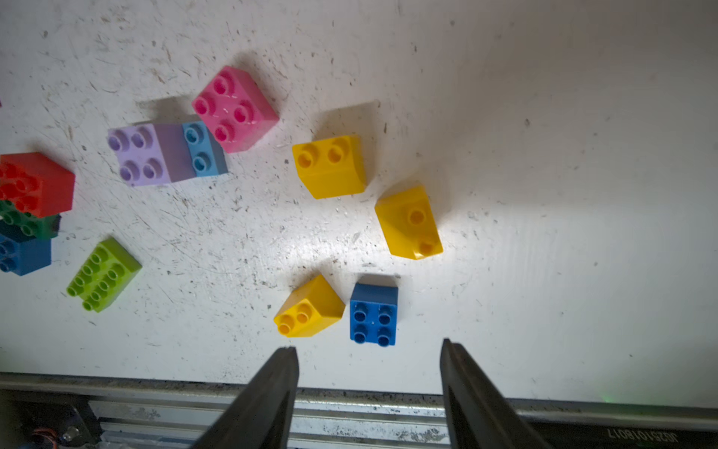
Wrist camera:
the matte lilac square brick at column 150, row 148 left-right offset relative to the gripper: Left: 12 cm
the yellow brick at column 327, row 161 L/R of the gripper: Left
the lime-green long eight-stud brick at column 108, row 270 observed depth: 20 cm
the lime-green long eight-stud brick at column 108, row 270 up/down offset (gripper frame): Down: 3 cm
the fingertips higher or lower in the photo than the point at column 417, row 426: Higher
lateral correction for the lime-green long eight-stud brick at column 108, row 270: Left
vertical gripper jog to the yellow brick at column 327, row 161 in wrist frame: Up: 6 cm
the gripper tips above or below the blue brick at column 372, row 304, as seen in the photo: Below
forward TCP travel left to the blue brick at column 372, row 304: 6 cm
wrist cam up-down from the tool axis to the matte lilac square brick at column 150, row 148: Up: 6 cm
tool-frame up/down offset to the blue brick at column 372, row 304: Down: 3 cm
